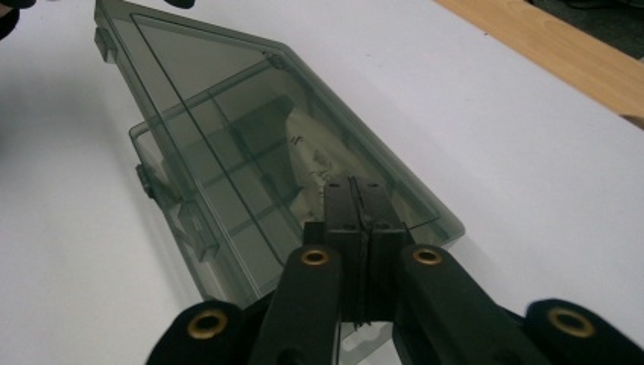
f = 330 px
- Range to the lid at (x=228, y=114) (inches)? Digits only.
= 10.3
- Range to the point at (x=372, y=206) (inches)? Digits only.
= 3.5
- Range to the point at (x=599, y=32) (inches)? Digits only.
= 50.2
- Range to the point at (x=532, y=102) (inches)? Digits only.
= 10.8
